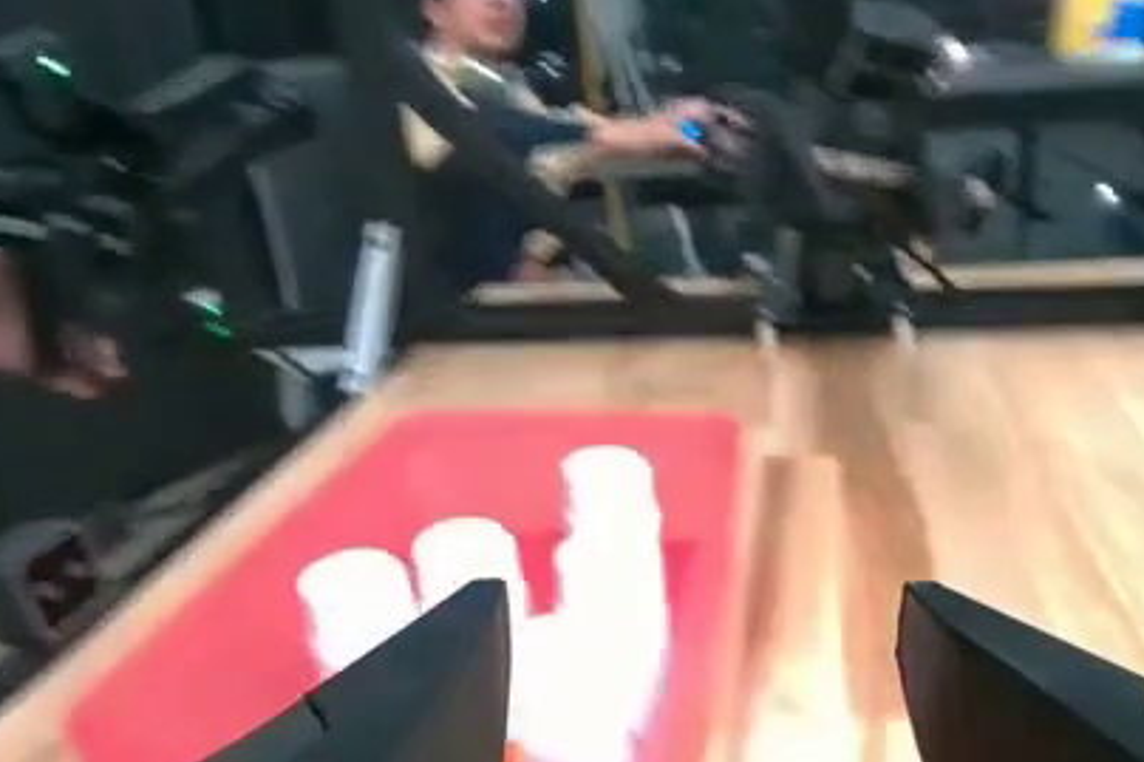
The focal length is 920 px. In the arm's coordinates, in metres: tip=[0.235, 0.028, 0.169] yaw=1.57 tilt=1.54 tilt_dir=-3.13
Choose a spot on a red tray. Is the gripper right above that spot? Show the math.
Red tray: pixel (222, 669)
Going straight down, the gripper lands: below the picture
Error right in the picture ≈ -0.179 m
Error up in the picture ≈ 0.194 m
Picture right, in the arm's axes = (cos(yaw), sin(yaw)) = (cos(1.57), sin(1.57)) = (0.001, 1.000)
Picture up, in the arm's axes = (-sin(yaw), cos(yaw)) = (-1.000, 0.001)
Move = error right * picture right + error up * picture up = -0.179 * (0.001, 1.000) + 0.194 * (-1.000, 0.001) = (-0.194, -0.179) m
Target = tip + move = (0.235, 0.028) + (-0.194, -0.179) = (0.041, -0.151) m
Length of the move = sqrt((-0.194)^2 + (-0.179)^2) = 0.264 m
Lined up (within 0.02 m)? 0.264 >= 0.02, so no
